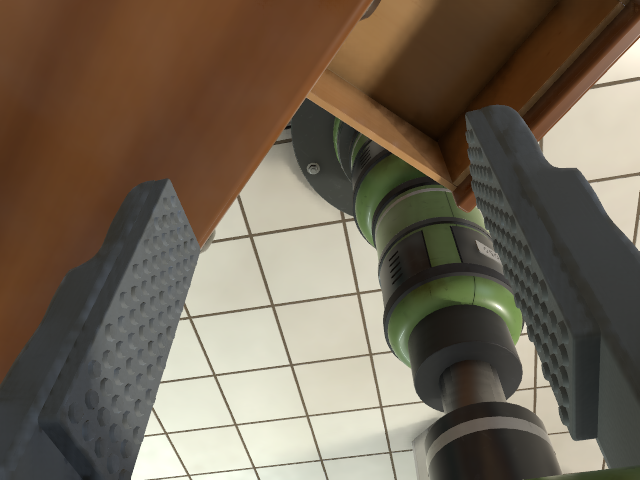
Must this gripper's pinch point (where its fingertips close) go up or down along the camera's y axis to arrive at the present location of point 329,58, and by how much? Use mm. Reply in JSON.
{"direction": "up", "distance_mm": 61}

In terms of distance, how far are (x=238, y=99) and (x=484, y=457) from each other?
362mm

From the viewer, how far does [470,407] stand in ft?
1.69

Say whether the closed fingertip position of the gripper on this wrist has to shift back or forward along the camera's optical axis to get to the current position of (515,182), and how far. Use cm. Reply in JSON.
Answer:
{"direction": "back", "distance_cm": 4.4}

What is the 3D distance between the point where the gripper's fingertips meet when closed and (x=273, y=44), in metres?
0.12

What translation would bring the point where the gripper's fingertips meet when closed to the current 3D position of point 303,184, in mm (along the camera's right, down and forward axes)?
(-35, -99, 1081)

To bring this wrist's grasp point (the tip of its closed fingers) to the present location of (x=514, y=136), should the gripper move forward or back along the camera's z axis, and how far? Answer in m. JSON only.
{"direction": "back", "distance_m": 0.032}

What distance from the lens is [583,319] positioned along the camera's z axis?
0.07 m

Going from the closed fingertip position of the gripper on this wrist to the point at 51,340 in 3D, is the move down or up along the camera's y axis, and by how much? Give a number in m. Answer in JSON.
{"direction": "down", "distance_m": 0.033}

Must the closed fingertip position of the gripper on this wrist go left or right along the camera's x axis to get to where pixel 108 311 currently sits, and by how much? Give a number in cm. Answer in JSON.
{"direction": "left", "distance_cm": 3.7}

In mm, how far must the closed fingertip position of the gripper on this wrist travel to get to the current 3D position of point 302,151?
1000

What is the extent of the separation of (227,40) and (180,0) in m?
0.02

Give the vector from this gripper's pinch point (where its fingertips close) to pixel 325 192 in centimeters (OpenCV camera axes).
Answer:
(1.0, -7.9, 103.9)

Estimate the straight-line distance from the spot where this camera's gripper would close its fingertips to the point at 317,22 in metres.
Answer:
0.12

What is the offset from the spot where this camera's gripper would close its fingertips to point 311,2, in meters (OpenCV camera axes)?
(-0.004, -0.079, 0.090)

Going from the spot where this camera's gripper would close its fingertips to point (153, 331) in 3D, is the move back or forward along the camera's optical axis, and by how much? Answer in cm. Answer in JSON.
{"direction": "back", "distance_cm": 3.1}

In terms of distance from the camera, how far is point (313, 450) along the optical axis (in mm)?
1742

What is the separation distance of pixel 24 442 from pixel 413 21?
1.540ft

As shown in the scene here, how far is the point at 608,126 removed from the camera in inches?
45.28

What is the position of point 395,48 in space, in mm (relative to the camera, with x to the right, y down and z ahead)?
(64, -162, 497)
